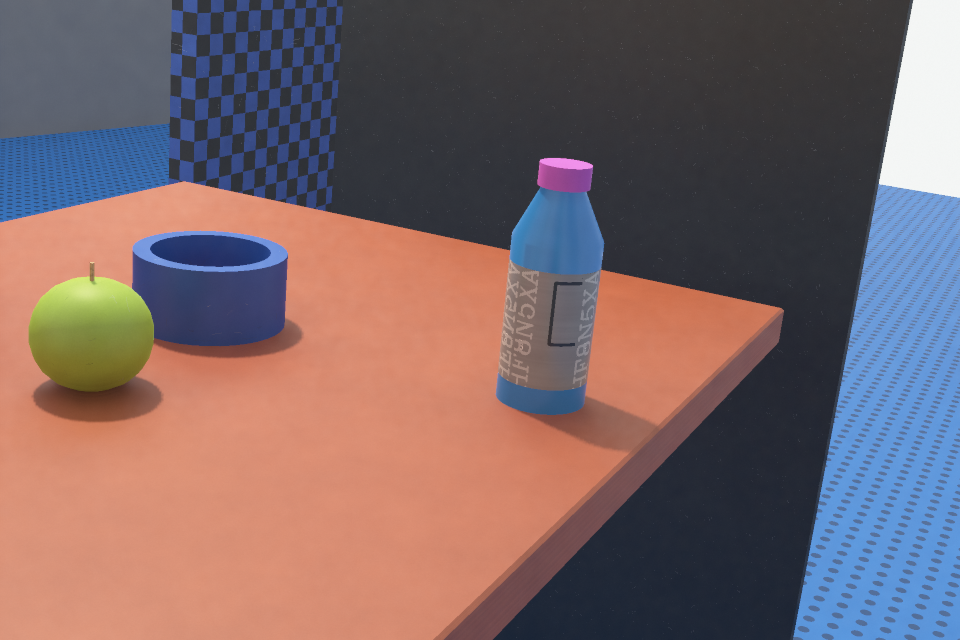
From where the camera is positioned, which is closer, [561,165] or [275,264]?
[561,165]

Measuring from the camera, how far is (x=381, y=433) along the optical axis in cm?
69.4

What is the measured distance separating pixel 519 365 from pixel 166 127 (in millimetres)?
4368

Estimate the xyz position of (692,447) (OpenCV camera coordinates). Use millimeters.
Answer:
(225, 135, 1368)

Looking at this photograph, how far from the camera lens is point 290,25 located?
2365mm

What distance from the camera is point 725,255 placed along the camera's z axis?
4.273 ft

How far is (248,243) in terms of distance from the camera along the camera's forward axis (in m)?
0.863

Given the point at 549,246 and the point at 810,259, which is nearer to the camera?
the point at 549,246

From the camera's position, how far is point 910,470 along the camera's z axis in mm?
2348

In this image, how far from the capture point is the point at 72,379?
690mm

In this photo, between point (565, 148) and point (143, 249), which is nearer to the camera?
point (143, 249)

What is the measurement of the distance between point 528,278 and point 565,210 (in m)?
0.043

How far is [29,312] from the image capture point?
829 millimetres

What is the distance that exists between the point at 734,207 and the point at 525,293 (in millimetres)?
613

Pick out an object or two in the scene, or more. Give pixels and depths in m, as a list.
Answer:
- bottle [551,294]: 0.720 m

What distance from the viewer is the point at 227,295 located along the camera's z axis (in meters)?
0.793

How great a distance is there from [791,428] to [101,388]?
2.653 ft

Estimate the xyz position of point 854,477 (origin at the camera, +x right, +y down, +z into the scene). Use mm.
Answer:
(664, 279, 2294)
